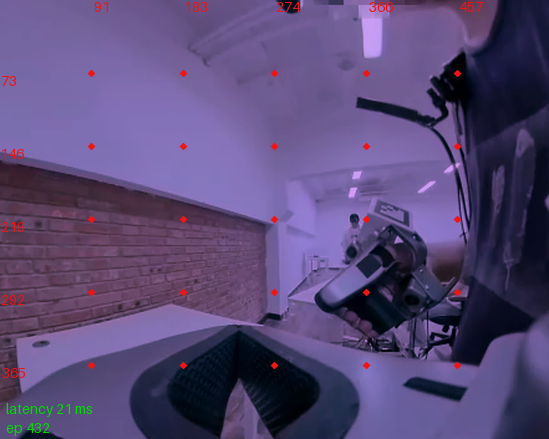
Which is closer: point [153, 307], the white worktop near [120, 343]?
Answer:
The white worktop near [120, 343].
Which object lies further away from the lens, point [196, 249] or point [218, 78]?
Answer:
Point [218, 78].
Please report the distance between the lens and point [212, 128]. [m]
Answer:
1.33 metres.
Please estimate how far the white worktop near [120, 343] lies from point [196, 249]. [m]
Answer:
0.86 metres.
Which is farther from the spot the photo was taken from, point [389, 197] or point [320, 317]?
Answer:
Point [389, 197].
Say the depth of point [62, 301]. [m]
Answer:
0.40 metres.
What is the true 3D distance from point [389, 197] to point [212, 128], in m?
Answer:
5.27 metres.
